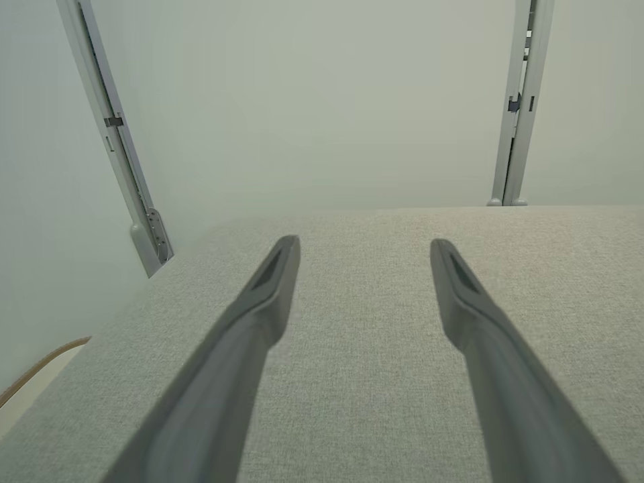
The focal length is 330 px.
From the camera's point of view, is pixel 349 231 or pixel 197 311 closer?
pixel 197 311

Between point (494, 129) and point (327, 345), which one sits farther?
point (494, 129)

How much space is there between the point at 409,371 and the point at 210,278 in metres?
0.262

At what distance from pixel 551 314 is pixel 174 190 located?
38.13 inches

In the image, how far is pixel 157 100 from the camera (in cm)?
86.1

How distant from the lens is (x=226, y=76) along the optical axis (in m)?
0.812

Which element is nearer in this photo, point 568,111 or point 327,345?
point 327,345

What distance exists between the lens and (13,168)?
1.917 ft

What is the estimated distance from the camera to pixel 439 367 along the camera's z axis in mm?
255

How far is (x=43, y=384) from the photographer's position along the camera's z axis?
1.991ft

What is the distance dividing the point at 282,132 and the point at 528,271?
2.273 ft

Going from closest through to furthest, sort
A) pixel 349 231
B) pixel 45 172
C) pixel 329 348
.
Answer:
pixel 329 348
pixel 349 231
pixel 45 172

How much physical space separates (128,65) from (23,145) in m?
0.350

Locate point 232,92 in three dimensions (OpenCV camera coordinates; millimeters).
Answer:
(-223, -372, 829)

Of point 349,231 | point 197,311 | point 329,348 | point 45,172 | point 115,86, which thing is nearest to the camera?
point 329,348

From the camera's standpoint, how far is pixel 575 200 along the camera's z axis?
0.808 metres

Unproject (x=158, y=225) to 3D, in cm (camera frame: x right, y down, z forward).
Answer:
(-48.6, -4.9, 102.2)

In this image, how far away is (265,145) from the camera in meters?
0.883

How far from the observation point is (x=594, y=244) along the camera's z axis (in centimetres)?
36.7

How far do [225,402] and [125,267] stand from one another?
3.020 ft

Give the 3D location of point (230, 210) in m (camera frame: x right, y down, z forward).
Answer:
(-0.266, -0.090, 0.989)

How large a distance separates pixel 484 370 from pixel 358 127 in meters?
0.827

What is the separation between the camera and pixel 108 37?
2.618ft
